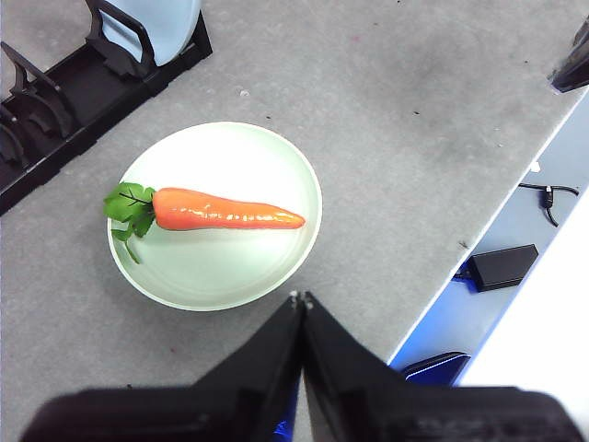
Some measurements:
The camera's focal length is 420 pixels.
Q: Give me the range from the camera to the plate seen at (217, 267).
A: Approx. 15.6 inches
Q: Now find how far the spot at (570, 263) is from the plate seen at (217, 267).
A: Approx. 12.8 inches
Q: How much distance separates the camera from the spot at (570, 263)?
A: Approx. 15.1 inches
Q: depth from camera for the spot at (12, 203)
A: Approx. 17.0 inches
